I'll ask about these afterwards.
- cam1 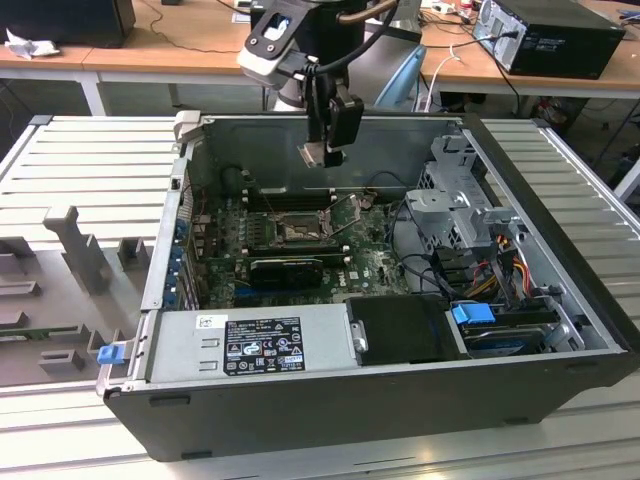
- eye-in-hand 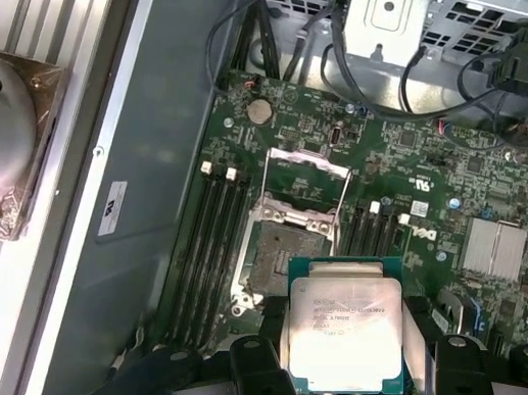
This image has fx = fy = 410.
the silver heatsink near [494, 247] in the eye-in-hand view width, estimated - 0.05 meters
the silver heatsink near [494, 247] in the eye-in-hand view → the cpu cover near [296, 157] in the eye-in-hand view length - 0.17 meters
